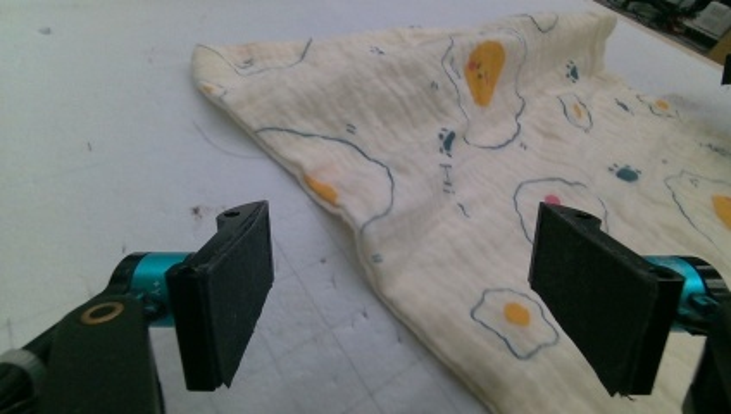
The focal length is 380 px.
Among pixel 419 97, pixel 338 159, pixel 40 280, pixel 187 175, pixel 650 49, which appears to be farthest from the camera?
pixel 650 49

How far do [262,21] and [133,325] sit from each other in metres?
0.248

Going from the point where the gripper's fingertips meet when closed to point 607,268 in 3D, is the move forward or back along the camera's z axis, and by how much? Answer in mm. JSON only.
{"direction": "back", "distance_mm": 40}

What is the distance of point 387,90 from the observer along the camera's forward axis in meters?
0.196

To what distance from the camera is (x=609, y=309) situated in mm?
73

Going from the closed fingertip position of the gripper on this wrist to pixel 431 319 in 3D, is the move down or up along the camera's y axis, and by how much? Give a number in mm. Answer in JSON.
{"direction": "down", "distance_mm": 33}

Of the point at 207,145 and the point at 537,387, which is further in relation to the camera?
the point at 207,145

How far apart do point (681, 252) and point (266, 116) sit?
0.700ft

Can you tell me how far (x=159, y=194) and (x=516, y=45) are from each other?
21.8cm

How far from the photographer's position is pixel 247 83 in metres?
0.188

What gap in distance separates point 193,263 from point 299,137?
0.393 feet

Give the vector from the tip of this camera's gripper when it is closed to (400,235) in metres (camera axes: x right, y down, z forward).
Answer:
(0.005, 0.004, 0.041)

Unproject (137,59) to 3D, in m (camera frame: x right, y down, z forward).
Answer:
(-0.124, -0.080, 0.200)

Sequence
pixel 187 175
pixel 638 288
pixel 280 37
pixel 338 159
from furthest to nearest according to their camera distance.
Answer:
1. pixel 280 37
2. pixel 338 159
3. pixel 187 175
4. pixel 638 288

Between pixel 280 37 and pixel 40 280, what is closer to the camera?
pixel 40 280

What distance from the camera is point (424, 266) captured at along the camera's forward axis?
148 mm

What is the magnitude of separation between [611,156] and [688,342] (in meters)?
0.123

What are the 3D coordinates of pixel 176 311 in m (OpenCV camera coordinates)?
(-0.033, 0.018, 0.065)

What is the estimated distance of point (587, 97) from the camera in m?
0.274

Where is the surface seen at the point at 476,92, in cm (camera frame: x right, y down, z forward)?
(6.6, -6.8, 22.2)

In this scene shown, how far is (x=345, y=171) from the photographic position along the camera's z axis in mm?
172

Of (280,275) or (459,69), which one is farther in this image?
(459,69)

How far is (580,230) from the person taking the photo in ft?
0.274

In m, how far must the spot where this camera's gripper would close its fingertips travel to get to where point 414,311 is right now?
0.037

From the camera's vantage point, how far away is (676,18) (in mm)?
2651

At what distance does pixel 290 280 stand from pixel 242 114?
0.288 feet

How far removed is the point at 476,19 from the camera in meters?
0.332
